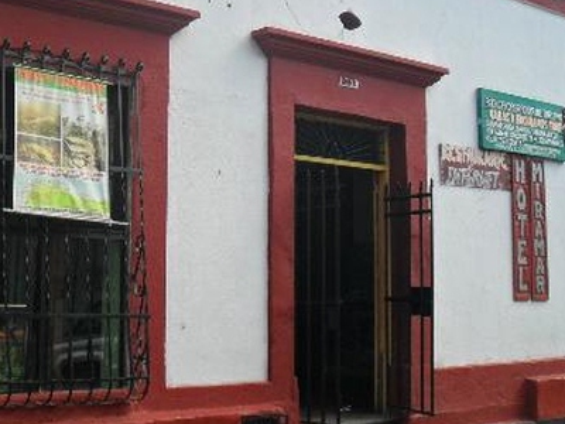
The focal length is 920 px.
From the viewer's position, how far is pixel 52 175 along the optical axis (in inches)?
216

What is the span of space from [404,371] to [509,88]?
2989 mm

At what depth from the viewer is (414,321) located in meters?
7.56

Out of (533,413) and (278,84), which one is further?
(533,413)

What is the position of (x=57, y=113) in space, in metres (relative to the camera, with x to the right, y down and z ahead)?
(-1.37, -0.60, 5.60)

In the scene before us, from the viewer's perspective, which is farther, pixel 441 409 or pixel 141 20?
pixel 441 409

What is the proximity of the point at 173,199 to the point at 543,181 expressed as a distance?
4.29 m

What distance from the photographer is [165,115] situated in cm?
615

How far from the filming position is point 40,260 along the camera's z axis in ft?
18.3

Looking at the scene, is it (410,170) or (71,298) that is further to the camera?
(410,170)

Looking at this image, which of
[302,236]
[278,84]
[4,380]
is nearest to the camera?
[4,380]

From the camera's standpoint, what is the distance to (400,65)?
7536 millimetres

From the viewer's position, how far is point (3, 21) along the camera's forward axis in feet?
17.9

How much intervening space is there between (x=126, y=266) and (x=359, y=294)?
2.67 m

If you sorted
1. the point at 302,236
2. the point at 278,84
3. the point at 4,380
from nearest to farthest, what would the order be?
the point at 4,380, the point at 278,84, the point at 302,236

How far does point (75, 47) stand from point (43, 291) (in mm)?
1533

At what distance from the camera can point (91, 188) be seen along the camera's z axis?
5646mm

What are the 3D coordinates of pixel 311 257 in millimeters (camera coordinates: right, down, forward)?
(246, 390, 7872)

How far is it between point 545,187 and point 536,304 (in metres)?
1.15

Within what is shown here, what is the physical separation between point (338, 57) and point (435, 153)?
1.40 meters

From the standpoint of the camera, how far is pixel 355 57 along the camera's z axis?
7.22 m

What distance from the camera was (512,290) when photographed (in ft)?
27.9

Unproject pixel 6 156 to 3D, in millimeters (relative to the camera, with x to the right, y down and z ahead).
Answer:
(-1613, -326, 5360)
